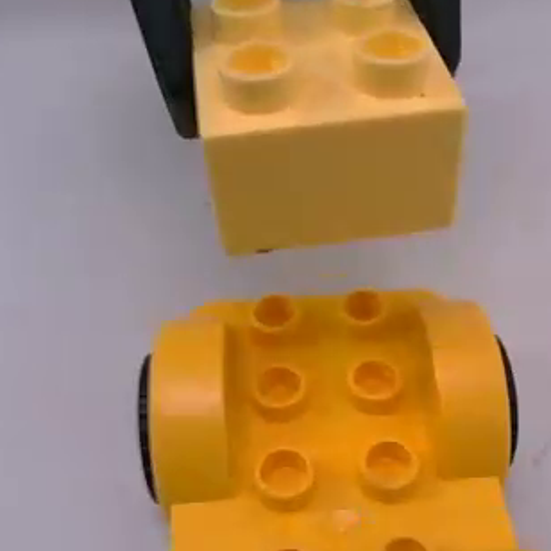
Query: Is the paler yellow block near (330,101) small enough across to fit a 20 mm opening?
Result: nope
